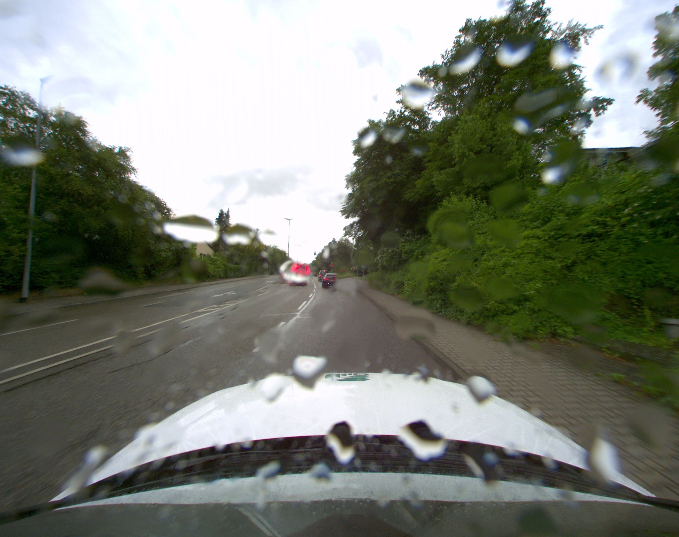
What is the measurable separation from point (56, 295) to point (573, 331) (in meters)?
20.9

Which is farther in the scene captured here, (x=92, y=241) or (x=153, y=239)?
(x=153, y=239)

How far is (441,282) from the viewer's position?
28.7 ft

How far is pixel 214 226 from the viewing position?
61.8 m

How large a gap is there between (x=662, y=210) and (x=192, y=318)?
1287 centimetres

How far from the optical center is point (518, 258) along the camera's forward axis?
735 cm

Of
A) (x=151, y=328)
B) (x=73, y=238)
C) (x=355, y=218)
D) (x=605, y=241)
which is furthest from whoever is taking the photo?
(x=355, y=218)

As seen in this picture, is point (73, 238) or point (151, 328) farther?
point (73, 238)

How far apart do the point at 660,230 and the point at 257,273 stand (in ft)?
223

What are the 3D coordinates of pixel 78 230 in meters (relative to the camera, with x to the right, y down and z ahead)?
(-13.85, -1.98, 14.50)

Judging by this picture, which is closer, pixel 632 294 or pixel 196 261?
pixel 632 294

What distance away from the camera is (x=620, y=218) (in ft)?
21.7

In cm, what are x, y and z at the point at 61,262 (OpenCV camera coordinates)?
(-1437, -29, 1412)

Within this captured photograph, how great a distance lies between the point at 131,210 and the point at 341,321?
1812 centimetres

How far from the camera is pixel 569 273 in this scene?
6688 millimetres

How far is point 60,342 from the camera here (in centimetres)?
620

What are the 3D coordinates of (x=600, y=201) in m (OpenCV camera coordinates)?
(6.98, -1.78, 7.11)

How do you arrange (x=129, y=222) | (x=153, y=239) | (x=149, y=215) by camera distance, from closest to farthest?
(x=129, y=222) < (x=149, y=215) < (x=153, y=239)

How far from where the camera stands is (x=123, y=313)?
10.5m

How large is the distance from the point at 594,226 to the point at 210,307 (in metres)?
13.5

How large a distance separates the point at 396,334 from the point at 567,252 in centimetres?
500

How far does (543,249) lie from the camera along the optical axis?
736cm

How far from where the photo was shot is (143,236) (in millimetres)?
20101
